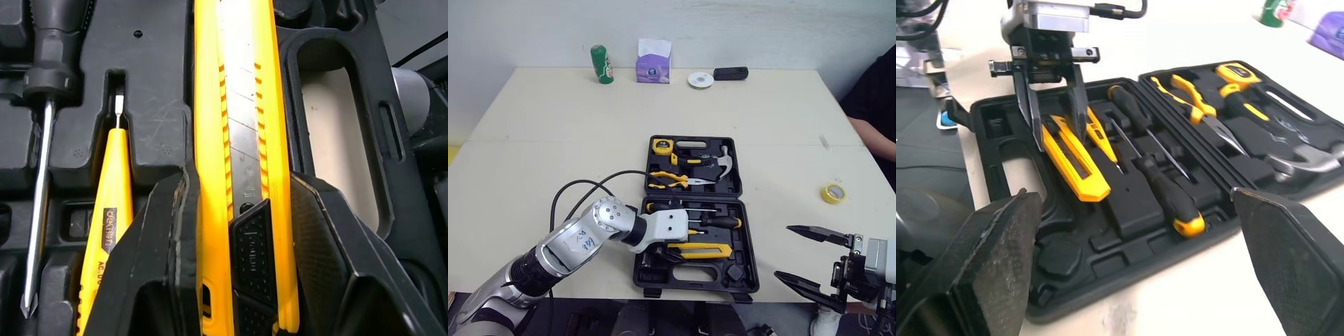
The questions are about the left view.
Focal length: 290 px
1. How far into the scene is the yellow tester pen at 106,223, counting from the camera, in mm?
It's roughly 98 mm from the lens.
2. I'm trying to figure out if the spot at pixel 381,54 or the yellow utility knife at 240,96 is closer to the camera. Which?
The yellow utility knife at 240,96 is closest.
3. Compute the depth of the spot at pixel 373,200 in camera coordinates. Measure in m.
The camera is 0.116 m from the spot at pixel 373,200.
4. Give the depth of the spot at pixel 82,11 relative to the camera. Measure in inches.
4.8 in, roughly.
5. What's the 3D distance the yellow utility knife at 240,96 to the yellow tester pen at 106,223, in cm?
That's roughly 6.4 cm.
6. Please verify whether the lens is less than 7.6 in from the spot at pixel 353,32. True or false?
true
